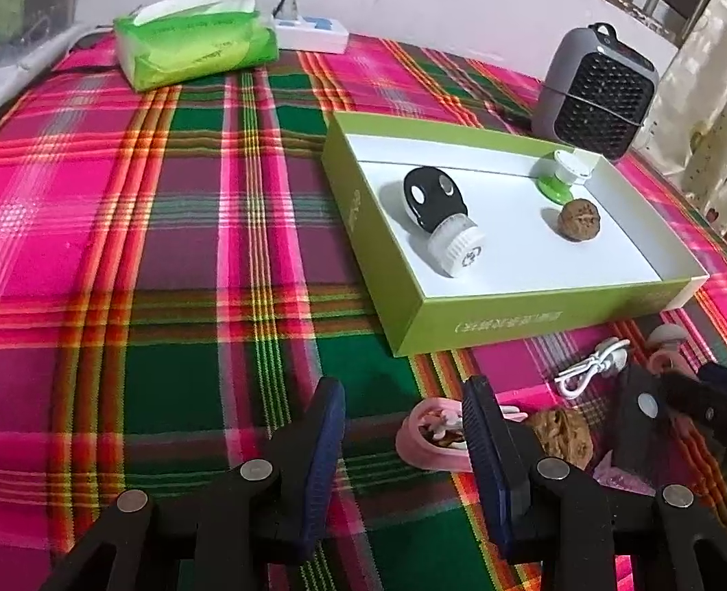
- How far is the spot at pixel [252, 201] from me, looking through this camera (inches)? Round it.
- Around 8 inches
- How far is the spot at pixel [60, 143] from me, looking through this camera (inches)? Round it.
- Around 8 inches
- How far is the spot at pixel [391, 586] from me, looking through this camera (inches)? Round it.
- Around 4 inches
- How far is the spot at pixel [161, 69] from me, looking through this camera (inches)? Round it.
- Around 10 inches
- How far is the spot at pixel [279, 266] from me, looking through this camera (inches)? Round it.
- Around 7 inches
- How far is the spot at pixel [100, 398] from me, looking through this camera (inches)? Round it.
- Around 5 inches
